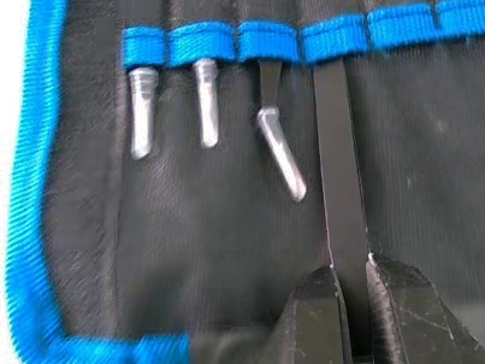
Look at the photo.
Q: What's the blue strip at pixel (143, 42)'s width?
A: It measures about 1.1 centimetres.
